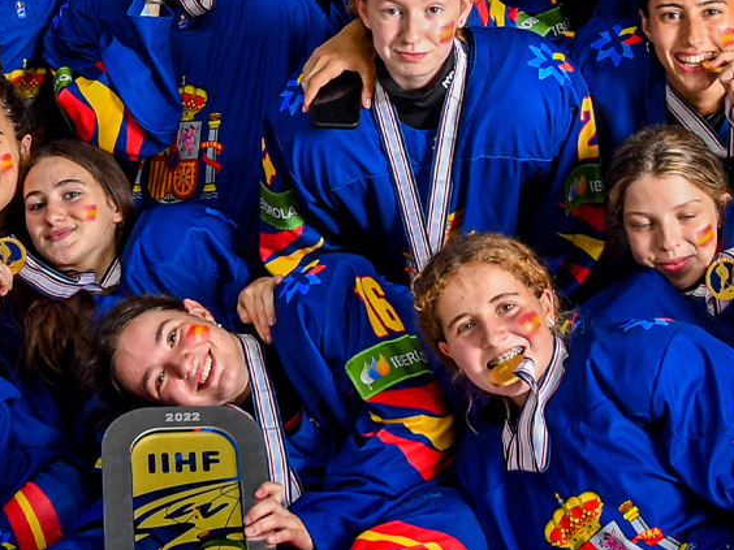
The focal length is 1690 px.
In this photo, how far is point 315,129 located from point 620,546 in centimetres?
109

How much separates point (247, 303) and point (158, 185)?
0.79 m

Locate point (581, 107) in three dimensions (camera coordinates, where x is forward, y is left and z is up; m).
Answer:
(3.43, -0.43, 0.34)

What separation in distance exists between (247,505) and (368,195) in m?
0.79

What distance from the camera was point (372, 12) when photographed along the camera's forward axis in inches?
128

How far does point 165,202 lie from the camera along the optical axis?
3906 millimetres

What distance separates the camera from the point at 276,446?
3022mm

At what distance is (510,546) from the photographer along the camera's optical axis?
282cm

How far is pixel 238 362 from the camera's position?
3.11 m

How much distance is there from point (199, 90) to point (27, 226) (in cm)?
64

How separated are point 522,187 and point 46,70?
1.23 m

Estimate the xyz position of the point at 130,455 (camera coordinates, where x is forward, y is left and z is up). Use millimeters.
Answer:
(2847, 398, -303)

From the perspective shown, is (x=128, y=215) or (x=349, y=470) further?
(x=128, y=215)

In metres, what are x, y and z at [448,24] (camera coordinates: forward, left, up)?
(3.22, -0.16, 0.48)

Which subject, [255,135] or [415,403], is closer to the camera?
[415,403]

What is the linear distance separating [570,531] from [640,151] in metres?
0.74

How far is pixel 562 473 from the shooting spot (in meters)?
2.73

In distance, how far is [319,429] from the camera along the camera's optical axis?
321 centimetres

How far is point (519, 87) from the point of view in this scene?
3348 millimetres

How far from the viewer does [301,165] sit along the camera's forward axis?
3369 mm
